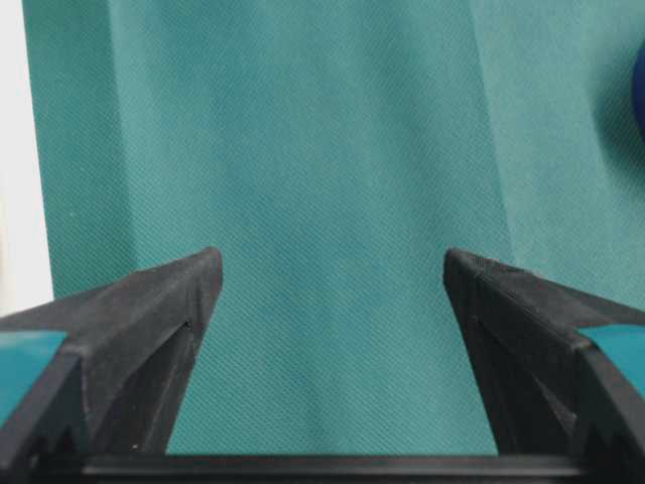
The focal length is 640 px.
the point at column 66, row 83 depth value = 8.7 inches
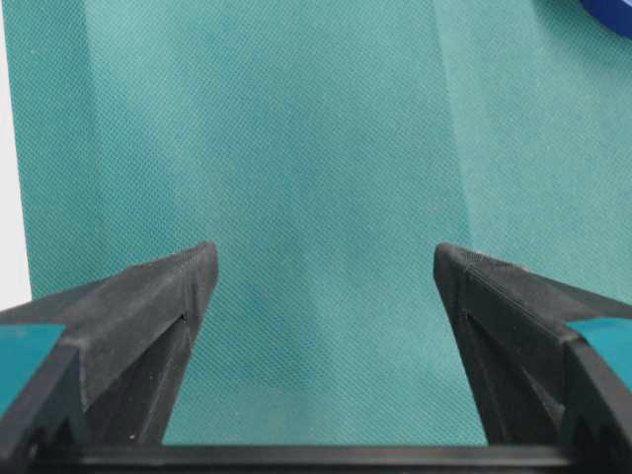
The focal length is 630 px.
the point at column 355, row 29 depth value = 8.7 inches
